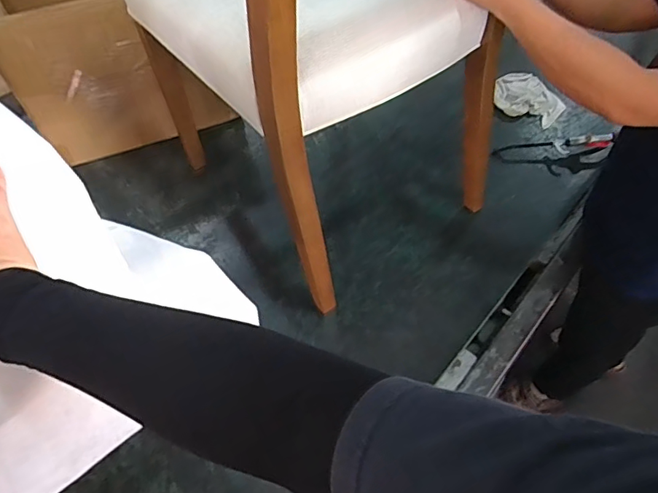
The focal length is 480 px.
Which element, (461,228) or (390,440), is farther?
(461,228)

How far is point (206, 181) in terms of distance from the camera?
1.141 m

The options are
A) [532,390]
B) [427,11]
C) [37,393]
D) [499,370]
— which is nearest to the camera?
[37,393]

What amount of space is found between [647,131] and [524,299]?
1.276 ft

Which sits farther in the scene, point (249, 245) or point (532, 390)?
point (532, 390)

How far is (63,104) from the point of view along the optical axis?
1.075 m

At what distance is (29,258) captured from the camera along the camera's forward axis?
38.7 centimetres

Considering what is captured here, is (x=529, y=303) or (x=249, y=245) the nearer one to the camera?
(x=529, y=303)

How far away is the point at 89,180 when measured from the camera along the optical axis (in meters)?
1.135

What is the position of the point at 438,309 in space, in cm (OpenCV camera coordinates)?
(20.4, 11.7, 88.1)

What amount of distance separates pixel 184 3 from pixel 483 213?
2.315 ft

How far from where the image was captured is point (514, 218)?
1.028 metres

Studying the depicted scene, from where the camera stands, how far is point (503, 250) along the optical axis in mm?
968

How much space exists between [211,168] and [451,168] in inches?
22.56

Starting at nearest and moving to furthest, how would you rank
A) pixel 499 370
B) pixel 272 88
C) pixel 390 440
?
1. pixel 390 440
2. pixel 272 88
3. pixel 499 370

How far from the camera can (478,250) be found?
970 millimetres

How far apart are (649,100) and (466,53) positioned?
31.5cm

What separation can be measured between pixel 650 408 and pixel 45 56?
6.697ft

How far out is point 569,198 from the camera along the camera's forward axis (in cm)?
103.4

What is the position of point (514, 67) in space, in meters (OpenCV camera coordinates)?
(0.523, -0.502, 1.318)

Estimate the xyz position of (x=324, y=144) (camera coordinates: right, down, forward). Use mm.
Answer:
(-9, -256, 1208)

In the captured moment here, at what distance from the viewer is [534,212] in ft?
3.395

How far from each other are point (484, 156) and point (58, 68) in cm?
89.4
